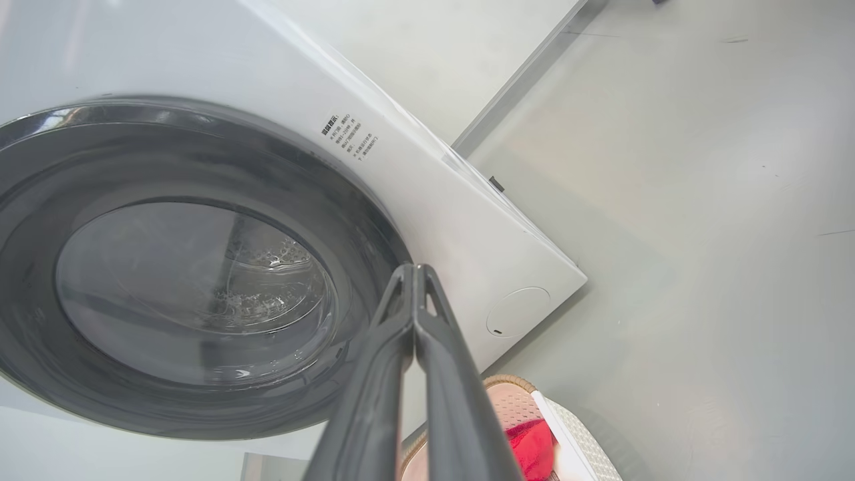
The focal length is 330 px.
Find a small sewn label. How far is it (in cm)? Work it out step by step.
Location: (345, 131)
Endpoints: (340, 147), (360, 121)
Size in the image = sqrt((360 - 340)^2 + (147 - 121)^2) = 33 px
True size: about 3.2 cm
Depth = focal length * true size / size in the image = 330 * 3.2 / 33 = 32.0 cm
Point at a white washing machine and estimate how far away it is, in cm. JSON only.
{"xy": [227, 186], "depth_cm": 30.8}
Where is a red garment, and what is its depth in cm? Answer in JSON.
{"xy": [530, 436], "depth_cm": 44.9}
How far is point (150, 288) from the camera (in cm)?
39.0
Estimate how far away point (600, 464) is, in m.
0.36
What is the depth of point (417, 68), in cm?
81.4
